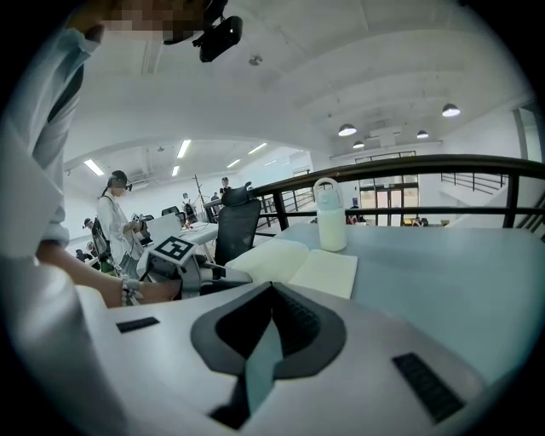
how far between the notebook at (298,260) and the spot at (262,154)
Options: 563 centimeters | 382 centimeters
-> 563 centimeters
How distant is the spot at (363,252) from the spot at (233,134)?
Options: 267 centimeters | 181 centimeters | 122 centimeters
-> 267 centimeters
How far off is the notebook at (298,260) from whoever took this picture?
Options: 11 centimeters | 37 centimeters | 20 centimeters | 6 centimeters
-> 37 centimeters
Where along the depth axis is the spot at (355,135), counting from the camera?
Options: 1044 centimeters | 329 centimeters | 483 centimeters | 710 centimeters
-> 483 centimeters
Which of the two, the spot at (231,133) or the spot at (262,154), is further from the camera?
Options: the spot at (231,133) | the spot at (262,154)
-> the spot at (262,154)
